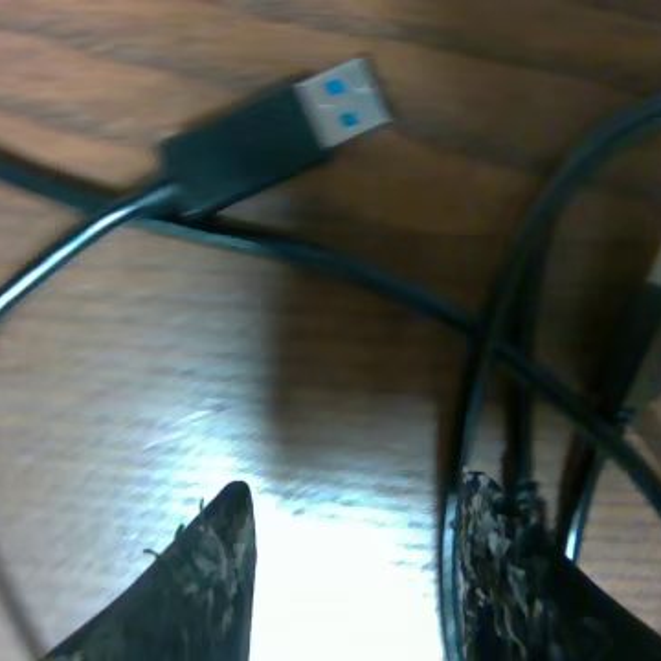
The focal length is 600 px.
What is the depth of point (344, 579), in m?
0.123
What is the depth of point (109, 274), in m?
0.117
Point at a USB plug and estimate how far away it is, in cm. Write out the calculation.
Pixel: (268, 138)
Endpoints: (171, 183), (377, 86)
Apparent size = sqrt((377 - 171)**2 + (183 - 86)**2) = 228 px
Physical size ~ 4.1 cm
Depth = focal length * physical size / apparent size = 600 * 4.1 / 228 = 10.8 cm
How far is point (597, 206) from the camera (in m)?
0.110
